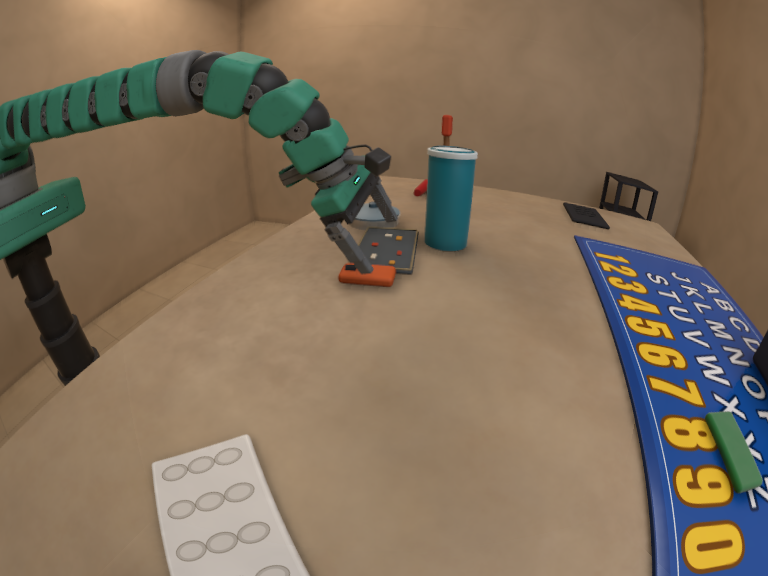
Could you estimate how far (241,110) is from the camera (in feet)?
1.145

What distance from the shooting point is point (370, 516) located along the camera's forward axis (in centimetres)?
24.9

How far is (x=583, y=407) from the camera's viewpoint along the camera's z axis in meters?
0.345

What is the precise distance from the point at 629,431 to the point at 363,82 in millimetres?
2515

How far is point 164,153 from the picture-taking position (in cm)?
192.6

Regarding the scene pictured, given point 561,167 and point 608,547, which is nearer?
point 608,547

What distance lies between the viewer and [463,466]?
0.963 ft

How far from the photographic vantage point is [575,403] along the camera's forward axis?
352 mm

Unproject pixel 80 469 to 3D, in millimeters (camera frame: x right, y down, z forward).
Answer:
(-351, 210, 232)

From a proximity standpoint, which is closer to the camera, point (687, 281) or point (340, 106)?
point (687, 281)

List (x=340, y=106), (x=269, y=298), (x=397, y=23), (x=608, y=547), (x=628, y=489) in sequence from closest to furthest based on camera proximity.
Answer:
(x=608, y=547) → (x=628, y=489) → (x=269, y=298) → (x=397, y=23) → (x=340, y=106)

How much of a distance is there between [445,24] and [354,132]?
1.059 metres

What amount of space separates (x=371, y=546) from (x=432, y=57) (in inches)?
96.80

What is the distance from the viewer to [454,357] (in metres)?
0.435

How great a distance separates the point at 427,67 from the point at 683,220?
2116 mm

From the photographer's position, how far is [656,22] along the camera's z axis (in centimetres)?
116.2

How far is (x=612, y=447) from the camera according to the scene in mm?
289

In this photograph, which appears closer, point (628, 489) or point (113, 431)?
point (628, 489)

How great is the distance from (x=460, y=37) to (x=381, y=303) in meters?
2.134

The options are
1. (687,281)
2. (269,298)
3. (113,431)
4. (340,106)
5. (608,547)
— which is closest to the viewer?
(608,547)

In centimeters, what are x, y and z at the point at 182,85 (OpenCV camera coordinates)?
(-24.7, -24.9, 30.7)

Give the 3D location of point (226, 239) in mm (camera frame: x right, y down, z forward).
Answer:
(-1380, -425, 2698)

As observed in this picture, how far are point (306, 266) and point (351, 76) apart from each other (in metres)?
2.113
